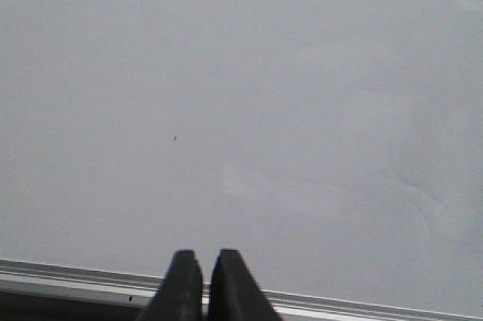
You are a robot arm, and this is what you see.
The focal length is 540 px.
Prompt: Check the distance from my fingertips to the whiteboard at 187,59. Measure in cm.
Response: 16.4

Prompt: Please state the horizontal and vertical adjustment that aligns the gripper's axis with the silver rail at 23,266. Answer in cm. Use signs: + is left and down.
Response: [10.1, 10.3]

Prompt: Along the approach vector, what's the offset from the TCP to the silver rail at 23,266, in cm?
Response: 16.2

